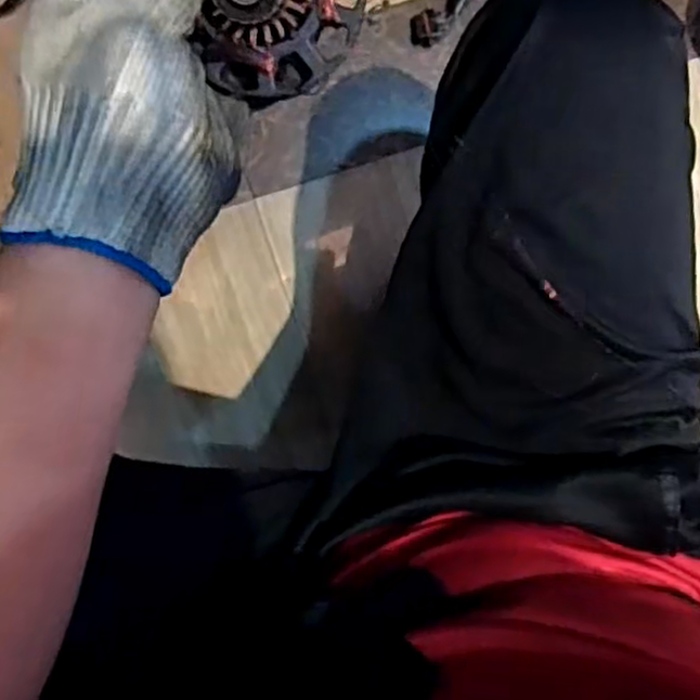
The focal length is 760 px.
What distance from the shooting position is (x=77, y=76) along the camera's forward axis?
24.0 cm

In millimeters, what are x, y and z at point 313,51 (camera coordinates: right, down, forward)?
(-14, -117, 288)

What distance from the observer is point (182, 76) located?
0.247 meters

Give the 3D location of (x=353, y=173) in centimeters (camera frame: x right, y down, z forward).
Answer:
(0.6, -19.0, 79.7)

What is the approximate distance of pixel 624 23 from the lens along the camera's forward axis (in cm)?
38.6

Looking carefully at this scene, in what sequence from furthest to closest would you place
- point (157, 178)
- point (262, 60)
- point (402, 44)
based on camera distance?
point (402, 44) > point (262, 60) > point (157, 178)

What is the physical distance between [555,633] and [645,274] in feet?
0.647

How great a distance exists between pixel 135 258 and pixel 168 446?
1.865 ft

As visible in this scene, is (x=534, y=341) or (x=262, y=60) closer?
(x=262, y=60)

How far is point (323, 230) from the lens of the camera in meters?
0.804

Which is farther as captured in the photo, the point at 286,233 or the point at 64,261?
the point at 286,233

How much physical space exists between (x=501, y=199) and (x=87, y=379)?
0.247m

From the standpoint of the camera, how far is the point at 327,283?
81.5cm

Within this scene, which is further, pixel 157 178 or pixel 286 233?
pixel 286 233

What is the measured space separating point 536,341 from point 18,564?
0.940ft

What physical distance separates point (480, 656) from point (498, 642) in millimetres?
11

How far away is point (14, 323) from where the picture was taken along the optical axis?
25.8 cm

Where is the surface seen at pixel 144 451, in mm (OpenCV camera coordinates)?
(-204, 97, 803)

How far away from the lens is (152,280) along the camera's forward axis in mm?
277

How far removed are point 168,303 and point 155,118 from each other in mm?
567

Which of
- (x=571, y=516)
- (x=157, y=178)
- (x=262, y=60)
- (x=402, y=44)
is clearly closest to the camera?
(x=157, y=178)

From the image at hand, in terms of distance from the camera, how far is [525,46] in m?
0.398

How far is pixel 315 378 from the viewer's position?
2.710 ft
